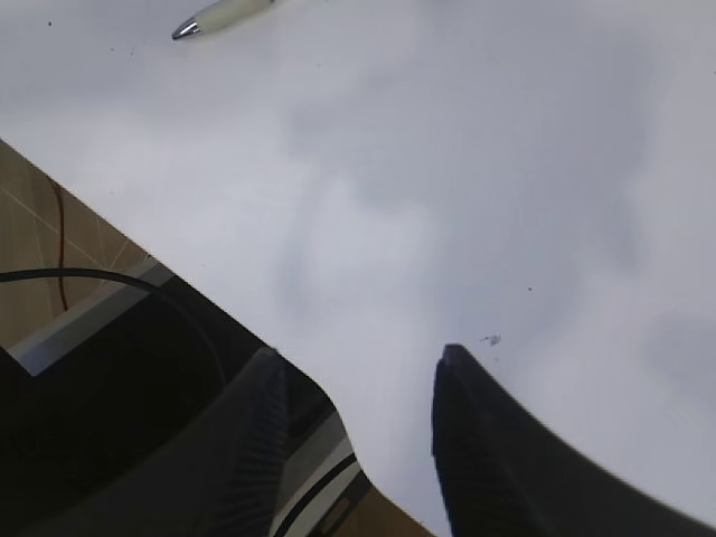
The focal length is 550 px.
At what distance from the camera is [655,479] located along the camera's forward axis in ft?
0.830

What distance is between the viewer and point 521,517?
6.3 centimetres

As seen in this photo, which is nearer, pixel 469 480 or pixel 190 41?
pixel 469 480

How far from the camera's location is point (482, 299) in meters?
0.264

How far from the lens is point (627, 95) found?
0.810 ft

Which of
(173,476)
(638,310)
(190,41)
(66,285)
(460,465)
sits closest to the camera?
(173,476)

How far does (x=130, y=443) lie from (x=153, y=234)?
274 mm

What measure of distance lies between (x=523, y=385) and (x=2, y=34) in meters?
0.336

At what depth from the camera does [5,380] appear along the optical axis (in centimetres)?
48.2

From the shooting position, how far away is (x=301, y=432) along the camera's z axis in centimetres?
73.0

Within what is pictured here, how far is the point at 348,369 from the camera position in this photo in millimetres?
279

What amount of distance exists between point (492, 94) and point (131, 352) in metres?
0.446

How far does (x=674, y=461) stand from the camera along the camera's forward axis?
25.1cm

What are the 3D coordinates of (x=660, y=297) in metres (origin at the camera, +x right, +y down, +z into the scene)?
(0.135, 0.022, 0.249)

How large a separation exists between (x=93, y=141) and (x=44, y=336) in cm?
36.5

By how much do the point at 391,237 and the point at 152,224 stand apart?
12.9 centimetres

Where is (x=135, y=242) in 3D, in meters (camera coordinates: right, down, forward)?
(-0.120, -0.003, 0.297)

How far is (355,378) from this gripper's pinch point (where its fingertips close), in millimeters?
163

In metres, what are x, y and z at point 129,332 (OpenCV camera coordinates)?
(-0.237, 0.088, 0.568)

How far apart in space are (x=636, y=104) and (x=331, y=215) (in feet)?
0.486

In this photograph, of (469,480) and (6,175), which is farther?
(6,175)

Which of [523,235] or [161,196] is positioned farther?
[161,196]

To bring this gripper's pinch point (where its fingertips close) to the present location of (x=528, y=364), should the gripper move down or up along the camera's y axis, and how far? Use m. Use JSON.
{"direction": "down", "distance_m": 0.030}

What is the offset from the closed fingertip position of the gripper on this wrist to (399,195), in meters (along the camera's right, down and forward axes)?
(0.021, -0.051, 0.149)

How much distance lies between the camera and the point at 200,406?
1.685 feet

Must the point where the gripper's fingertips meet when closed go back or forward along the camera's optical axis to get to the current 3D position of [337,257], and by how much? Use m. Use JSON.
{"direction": "forward", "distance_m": 0.156}

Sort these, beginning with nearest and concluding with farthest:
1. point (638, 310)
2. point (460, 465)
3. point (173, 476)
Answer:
1. point (173, 476)
2. point (460, 465)
3. point (638, 310)
